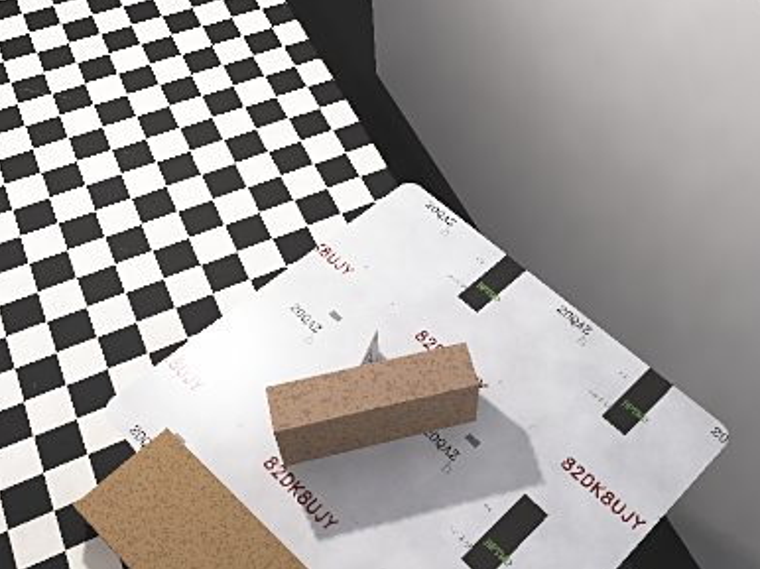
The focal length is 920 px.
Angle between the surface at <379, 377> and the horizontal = 0°
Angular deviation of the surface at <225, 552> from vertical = 90°
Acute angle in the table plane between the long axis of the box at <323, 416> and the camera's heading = 81°
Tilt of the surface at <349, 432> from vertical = 0°
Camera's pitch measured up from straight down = 34°
